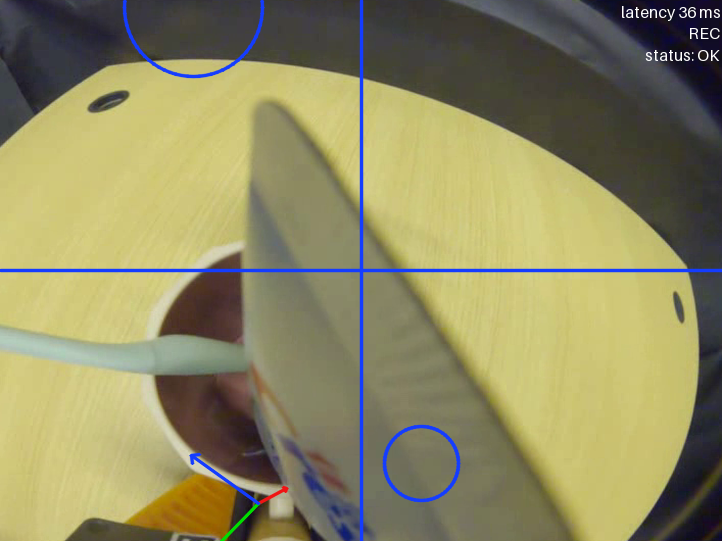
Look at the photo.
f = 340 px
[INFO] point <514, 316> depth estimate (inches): 8.8
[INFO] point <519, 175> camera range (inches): 12.1
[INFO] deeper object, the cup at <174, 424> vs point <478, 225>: point <478, 225>
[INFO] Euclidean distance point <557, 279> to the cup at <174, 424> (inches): 11.6
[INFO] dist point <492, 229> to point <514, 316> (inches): 3.2
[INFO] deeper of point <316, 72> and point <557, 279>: point <316, 72>
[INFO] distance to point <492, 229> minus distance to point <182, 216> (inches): 1.9
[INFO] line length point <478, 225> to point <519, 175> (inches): 4.7
